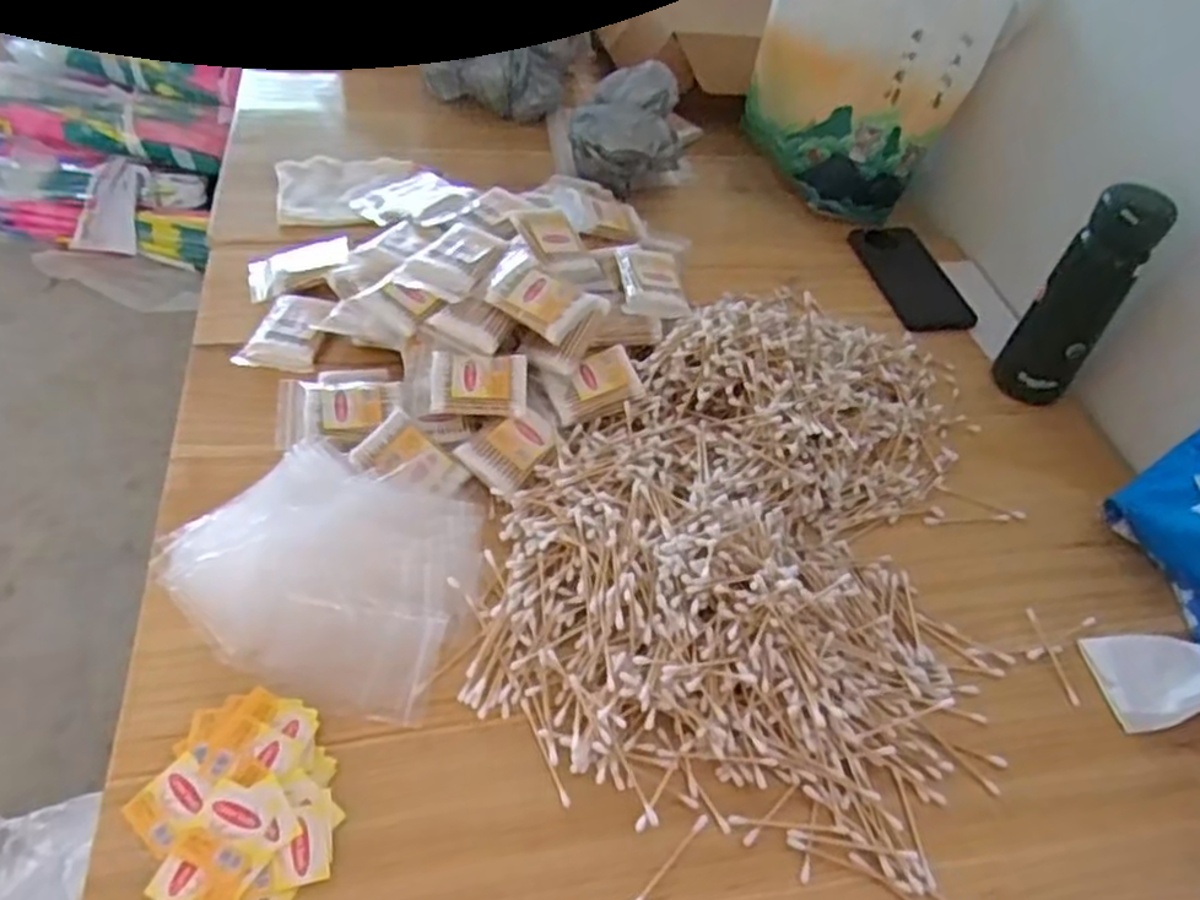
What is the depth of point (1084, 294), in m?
0.642
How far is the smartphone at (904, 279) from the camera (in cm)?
82.3
